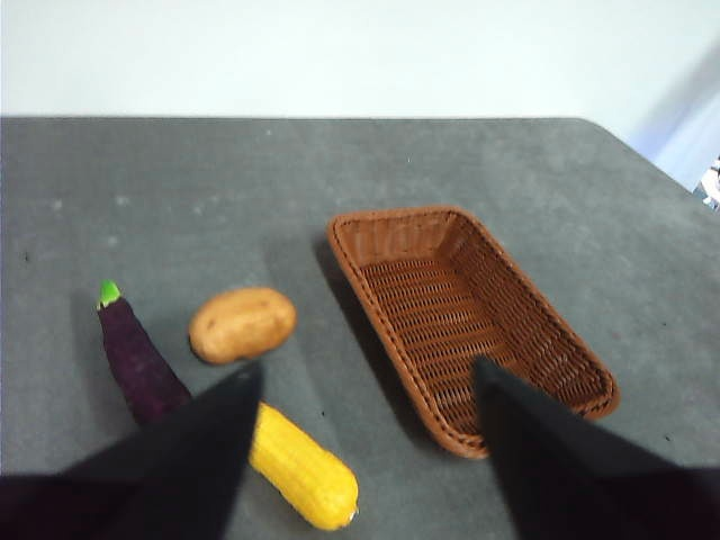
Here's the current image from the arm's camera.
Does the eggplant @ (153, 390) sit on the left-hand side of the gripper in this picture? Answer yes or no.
Yes.

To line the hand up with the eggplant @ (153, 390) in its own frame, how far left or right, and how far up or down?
16.0 cm to the left; 14.6 cm down.

